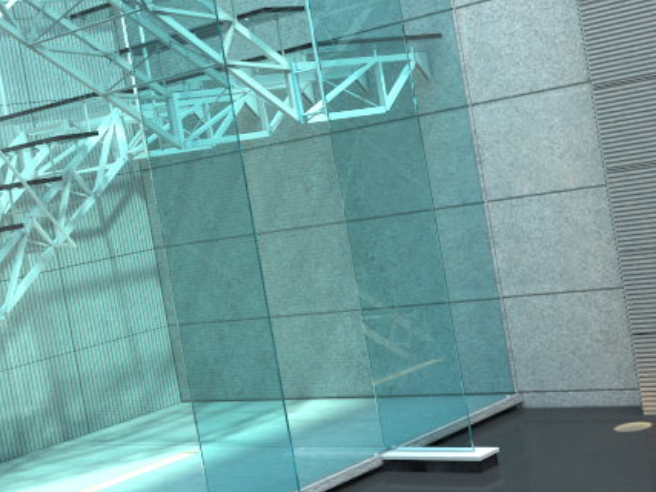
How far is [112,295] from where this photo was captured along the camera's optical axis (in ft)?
13.4

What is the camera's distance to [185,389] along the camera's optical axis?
427 centimetres

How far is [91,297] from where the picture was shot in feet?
13.1

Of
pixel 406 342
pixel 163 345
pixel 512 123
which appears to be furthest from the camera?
pixel 512 123

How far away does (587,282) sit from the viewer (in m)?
5.52

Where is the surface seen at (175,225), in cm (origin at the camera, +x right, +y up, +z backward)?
(-47, 6, -422)

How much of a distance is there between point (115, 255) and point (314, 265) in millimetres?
947

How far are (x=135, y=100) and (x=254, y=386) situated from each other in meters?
0.96

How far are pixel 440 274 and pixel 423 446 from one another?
0.64 m

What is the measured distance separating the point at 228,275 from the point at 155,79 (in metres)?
0.65

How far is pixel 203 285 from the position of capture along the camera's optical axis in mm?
4184

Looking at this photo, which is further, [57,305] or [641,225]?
[641,225]

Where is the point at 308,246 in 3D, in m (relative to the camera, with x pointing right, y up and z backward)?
(-0.07, 0.00, -4.82)

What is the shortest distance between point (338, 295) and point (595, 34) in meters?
1.36

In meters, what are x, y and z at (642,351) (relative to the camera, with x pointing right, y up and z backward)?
(1.16, -0.39, -5.22)

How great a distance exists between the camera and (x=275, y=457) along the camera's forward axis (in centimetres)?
411

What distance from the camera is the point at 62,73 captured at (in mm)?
3999

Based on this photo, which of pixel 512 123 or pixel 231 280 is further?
pixel 512 123

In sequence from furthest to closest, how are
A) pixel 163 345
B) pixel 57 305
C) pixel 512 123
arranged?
pixel 512 123 > pixel 163 345 > pixel 57 305

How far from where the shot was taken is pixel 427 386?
193 inches

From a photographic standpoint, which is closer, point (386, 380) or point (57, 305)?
point (57, 305)

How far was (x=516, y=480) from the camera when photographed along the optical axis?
15.0 ft

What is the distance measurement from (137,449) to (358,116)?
151 cm
